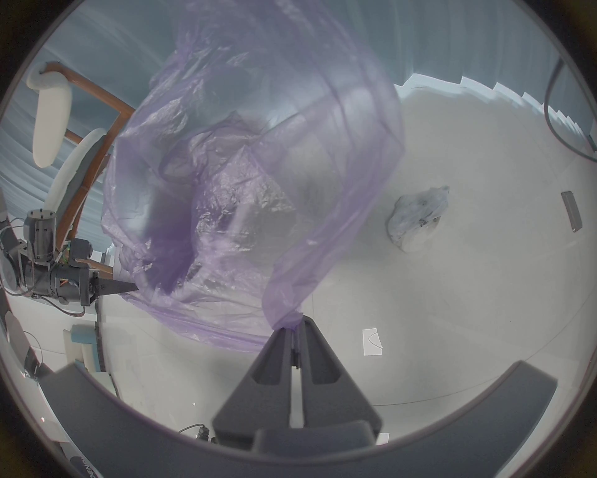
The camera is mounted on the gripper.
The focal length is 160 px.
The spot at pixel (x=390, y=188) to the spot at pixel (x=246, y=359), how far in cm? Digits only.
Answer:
45.7
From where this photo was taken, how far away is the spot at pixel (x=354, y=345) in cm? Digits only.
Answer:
23.7
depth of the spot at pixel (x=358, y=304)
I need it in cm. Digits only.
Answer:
25.5
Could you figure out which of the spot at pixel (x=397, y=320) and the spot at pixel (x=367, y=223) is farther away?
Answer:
spot at pixel (x=367, y=223)
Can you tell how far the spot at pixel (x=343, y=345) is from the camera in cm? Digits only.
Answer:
24.5
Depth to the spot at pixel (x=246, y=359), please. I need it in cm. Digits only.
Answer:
27.4
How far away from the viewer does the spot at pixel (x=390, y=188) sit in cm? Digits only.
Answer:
29.5
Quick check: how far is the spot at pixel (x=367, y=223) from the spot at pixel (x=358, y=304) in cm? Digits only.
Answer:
15.2
